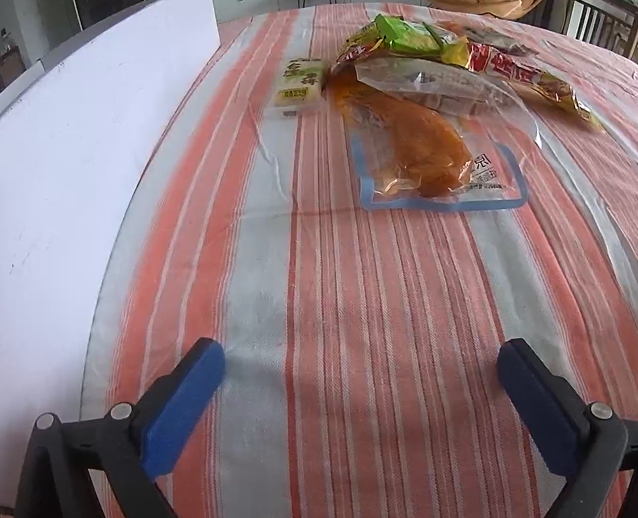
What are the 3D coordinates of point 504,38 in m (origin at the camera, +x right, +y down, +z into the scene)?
(0.216, -0.269, 0.276)

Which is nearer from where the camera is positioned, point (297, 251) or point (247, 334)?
point (247, 334)

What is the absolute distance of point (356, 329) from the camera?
0.394 feet

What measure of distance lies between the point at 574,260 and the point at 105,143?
0.864ft

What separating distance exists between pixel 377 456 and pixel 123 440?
0.08 metres

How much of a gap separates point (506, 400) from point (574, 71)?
433 millimetres

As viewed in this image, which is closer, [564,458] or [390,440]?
[564,458]

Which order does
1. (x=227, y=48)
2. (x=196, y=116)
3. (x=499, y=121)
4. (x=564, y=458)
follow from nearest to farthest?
(x=564, y=458) → (x=499, y=121) → (x=196, y=116) → (x=227, y=48)

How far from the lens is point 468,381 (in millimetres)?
102

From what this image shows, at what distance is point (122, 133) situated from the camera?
0.17 metres

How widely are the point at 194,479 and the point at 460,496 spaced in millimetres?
93

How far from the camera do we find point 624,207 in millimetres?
137

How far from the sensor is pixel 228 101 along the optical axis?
0.790 feet

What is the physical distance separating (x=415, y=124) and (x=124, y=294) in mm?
179

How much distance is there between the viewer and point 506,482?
7.8 centimetres

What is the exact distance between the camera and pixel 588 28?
114.4 cm

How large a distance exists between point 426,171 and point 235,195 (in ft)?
0.33

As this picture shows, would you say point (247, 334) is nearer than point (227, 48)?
Yes

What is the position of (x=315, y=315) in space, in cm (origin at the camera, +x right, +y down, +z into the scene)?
(-0.2, 2.2, 12.5)

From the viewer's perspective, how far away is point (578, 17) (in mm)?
1179

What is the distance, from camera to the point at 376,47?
0.722 feet

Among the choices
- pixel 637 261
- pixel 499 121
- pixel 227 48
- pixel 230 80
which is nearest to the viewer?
pixel 637 261

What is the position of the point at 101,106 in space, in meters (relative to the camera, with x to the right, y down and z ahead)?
(-0.130, -0.085, 0.141)
